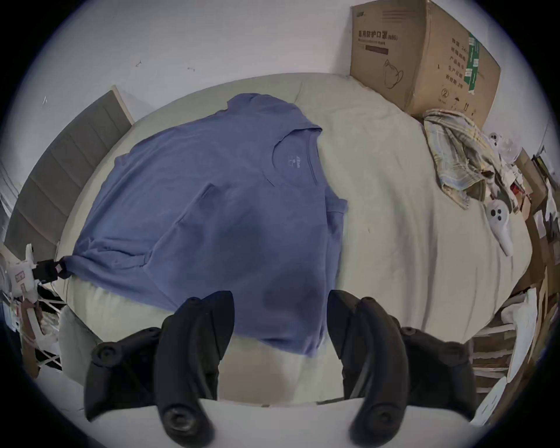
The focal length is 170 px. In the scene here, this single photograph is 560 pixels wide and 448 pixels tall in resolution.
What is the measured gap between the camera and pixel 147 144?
35.9 cm

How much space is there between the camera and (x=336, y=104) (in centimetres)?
36.6

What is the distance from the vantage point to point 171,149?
0.318m

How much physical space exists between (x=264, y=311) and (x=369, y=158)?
277mm

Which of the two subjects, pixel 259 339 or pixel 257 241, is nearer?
pixel 259 339

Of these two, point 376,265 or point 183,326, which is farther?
point 376,265

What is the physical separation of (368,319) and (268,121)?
0.387m

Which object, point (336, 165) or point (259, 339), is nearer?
point (259, 339)

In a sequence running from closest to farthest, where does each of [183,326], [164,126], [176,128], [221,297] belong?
[183,326] < [221,297] < [176,128] < [164,126]

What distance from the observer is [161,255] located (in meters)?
0.198

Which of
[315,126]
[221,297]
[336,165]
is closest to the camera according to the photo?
[221,297]

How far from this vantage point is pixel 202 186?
274 millimetres

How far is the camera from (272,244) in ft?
0.664

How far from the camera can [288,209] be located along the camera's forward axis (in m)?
0.225

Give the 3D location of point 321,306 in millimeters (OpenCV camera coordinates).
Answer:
(45, 88, 160)

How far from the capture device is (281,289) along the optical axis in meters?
0.175

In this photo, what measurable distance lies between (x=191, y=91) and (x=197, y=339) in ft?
3.922

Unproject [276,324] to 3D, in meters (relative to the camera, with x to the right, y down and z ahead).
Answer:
(-0.003, 0.106, 0.155)

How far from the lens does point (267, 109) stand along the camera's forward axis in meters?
0.366

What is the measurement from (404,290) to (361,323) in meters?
0.112

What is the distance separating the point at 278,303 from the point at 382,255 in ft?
0.416

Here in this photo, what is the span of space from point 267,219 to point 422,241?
211 millimetres

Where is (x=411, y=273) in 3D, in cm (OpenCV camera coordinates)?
(14.9, 5.6, 14.4)
